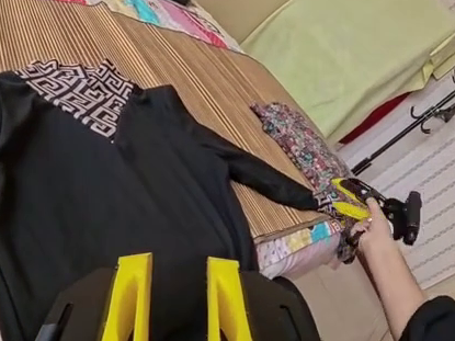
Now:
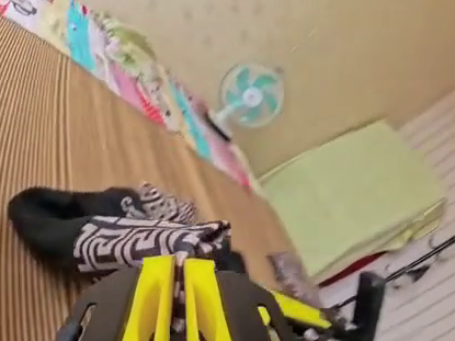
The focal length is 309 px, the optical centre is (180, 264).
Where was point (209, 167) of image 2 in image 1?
[155, 29]
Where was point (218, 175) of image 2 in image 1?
[169, 36]
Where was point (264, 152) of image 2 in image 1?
[241, 11]
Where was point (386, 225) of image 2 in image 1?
[402, 62]
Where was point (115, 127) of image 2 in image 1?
[2, 21]
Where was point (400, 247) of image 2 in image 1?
[423, 86]
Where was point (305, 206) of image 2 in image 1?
[304, 59]
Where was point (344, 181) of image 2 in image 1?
[341, 22]
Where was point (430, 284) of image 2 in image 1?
out of view
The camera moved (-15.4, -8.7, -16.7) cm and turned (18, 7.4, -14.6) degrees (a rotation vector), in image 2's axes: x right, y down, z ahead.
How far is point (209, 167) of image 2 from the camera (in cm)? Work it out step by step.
Same point in image 1: (155, 29)
Lens distortion: too large to triangulate
Depth ≈ 117.9 cm
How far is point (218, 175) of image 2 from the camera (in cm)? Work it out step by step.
Same point in image 1: (169, 36)
Lens distortion: too large to triangulate
Depth ≈ 119.7 cm
